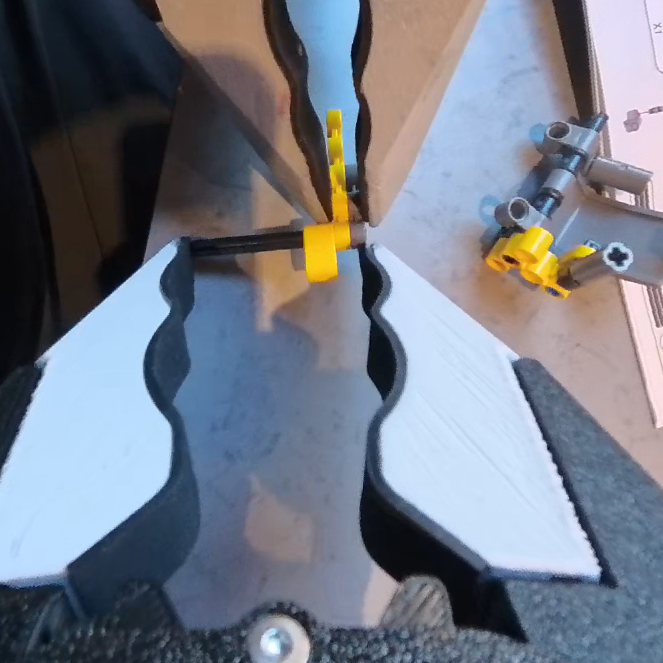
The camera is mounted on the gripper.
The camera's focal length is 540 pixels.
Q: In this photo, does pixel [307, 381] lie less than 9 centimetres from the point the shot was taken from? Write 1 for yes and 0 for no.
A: 0
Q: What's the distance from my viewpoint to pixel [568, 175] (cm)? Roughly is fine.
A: ~17 centimetres
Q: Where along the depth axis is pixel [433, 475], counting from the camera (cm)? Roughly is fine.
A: ~8 centimetres
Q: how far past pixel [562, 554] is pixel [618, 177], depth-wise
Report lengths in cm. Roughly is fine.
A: ~10 centimetres
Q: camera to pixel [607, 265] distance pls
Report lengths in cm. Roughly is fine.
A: ~14 centimetres
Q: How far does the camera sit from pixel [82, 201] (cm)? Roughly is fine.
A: ~24 centimetres
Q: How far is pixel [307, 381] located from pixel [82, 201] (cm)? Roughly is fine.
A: ~16 centimetres
